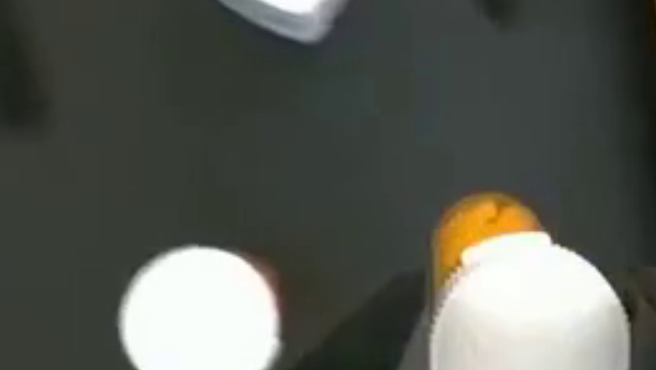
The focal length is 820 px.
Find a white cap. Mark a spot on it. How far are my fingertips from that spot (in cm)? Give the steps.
Where the fingertips would meet: pixel (522, 299), depth ≈ 10.9 cm
White cap: pixel (202, 323), depth ≈ 24.9 cm
Ahead = object depth - fingertip depth = 24.9 - 10.9 = 14.0 cm
Right of the fingertips ≈ -8.4 cm
Down from the fingertips ≈ 3.1 cm
Straight-line distance = √(ahead² + right² + down²) = √(14.0² + (-8.4)² + 3.1²) = 16.6 cm
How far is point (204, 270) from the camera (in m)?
0.25
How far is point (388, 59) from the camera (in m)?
0.32
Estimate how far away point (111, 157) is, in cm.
31.1
